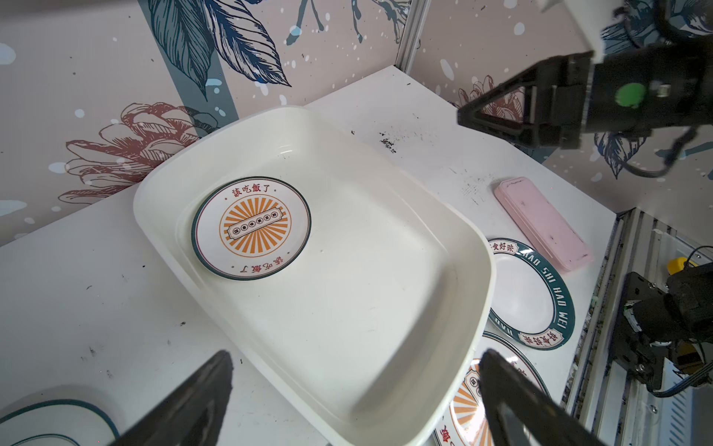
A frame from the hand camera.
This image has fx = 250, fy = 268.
The left/right gap between the gripper fingers and the cream plastic bin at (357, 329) measures 7 mm right.
The remaining forward travel before the fingers are even with the cream plastic bin is 197 mm.
